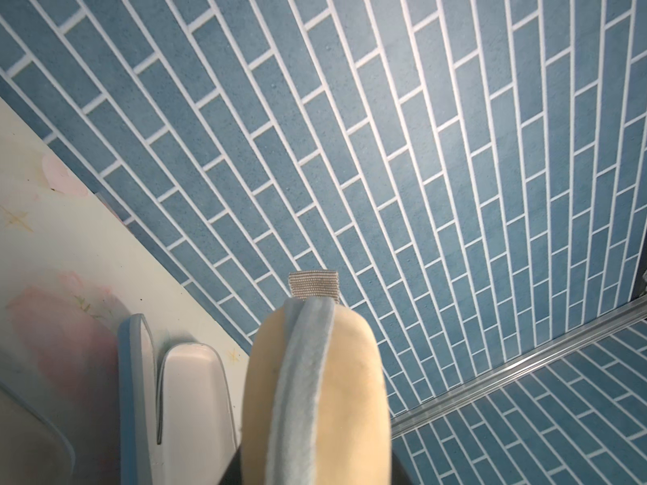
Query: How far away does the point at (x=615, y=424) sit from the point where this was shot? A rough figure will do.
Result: Maybe 56 cm.
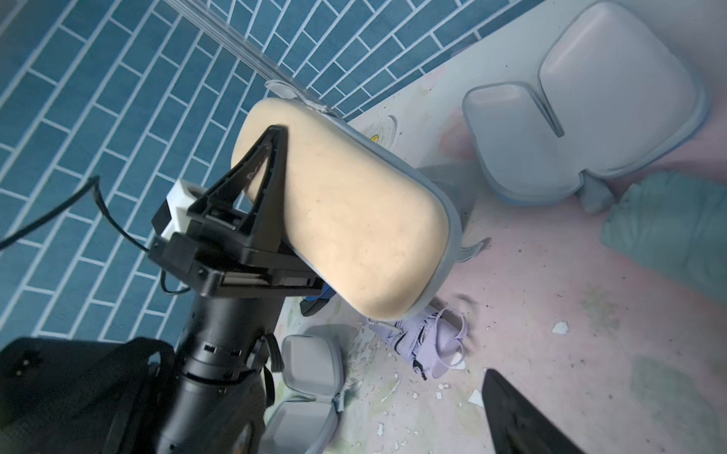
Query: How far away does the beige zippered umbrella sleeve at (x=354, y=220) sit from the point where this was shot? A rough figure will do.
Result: Maybe 13 cm.
